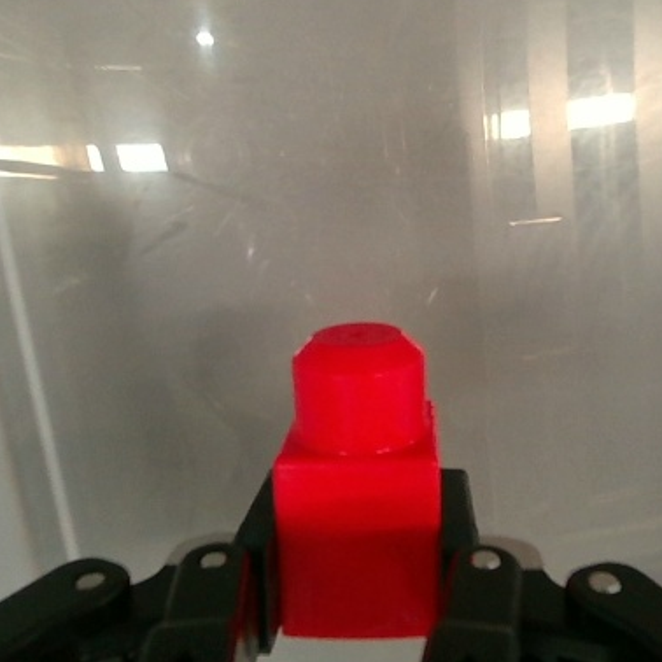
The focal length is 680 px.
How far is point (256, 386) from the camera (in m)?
0.212
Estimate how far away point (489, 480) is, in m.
0.226
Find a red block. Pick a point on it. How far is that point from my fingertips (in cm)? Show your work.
Where the fingertips would meet: at (365, 535), depth ≈ 16.4 cm
Red block: at (358, 503), depth ≈ 12.7 cm
Forward = object depth − fingertip depth = 12.7 − 16.4 = -3.7 cm
Right of the fingertips ≈ 0.1 cm
Down from the fingertips ≈ -2.0 cm
Distance = √(forward² + right² + down²) = √((-3.7)² + 0.1² + (-2.0)²) = 4.2 cm
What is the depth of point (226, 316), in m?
0.208
